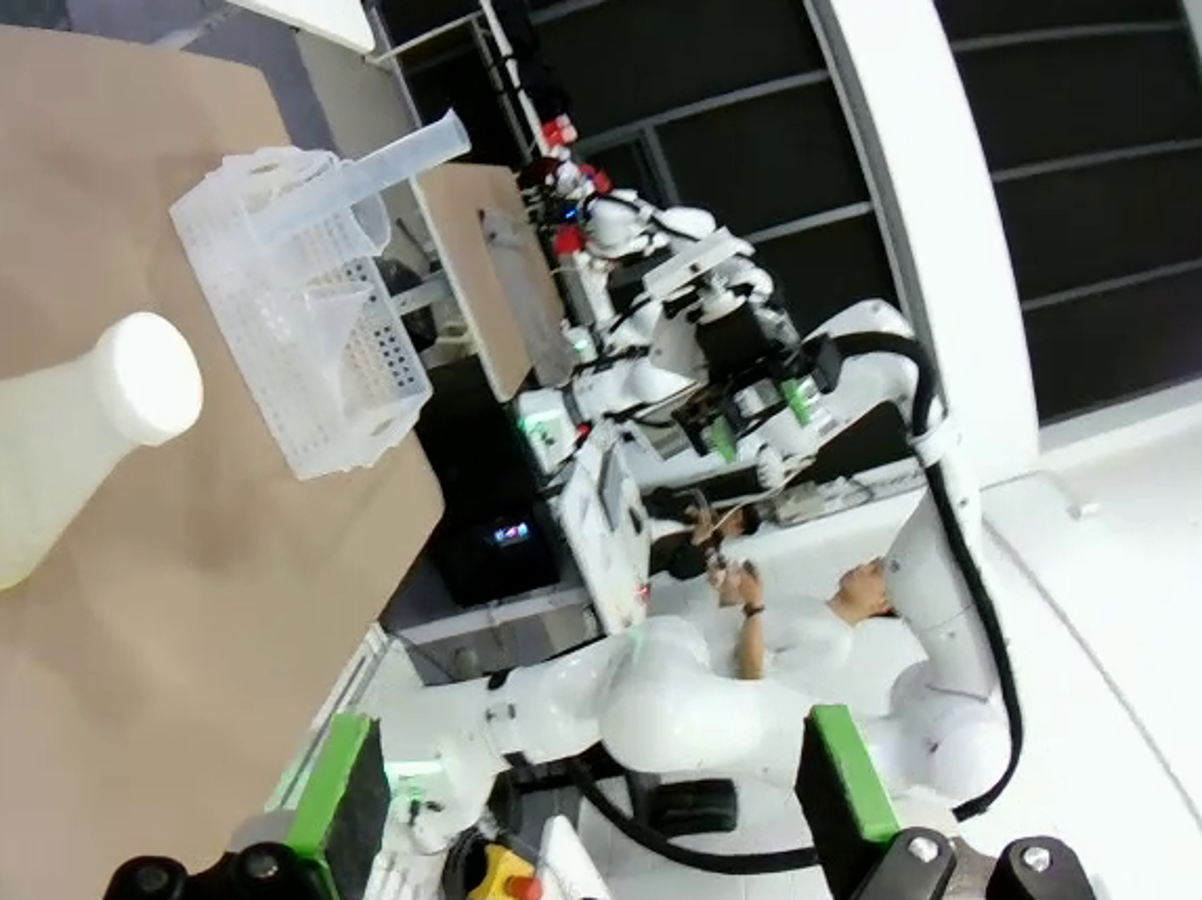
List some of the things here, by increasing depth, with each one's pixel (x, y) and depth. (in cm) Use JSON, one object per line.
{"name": "clear plastic tube", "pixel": [284, 225], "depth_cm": 60.4}
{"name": "white plastic basket", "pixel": [326, 206], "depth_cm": 60.7}

